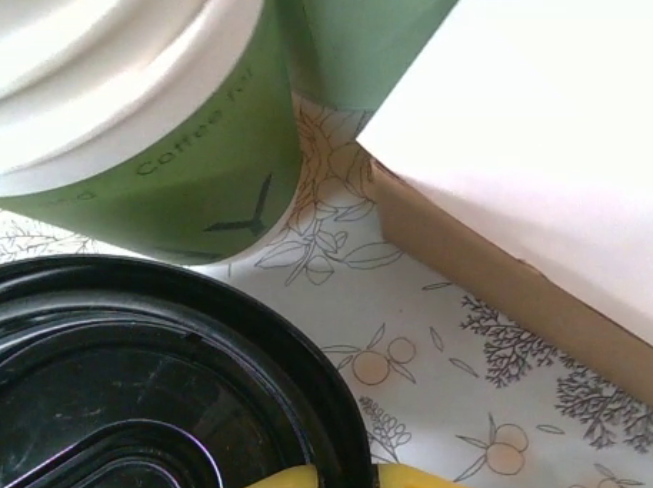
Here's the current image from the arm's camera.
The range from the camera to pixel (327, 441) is 8.8 centimeters.
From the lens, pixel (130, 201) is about 11.3 centimeters away.
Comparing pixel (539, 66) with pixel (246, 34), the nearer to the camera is pixel (246, 34).
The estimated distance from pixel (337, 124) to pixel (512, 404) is 11.0 centimeters.
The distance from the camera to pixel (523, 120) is 13.8 centimeters.
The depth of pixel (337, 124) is 20.0 centimeters.
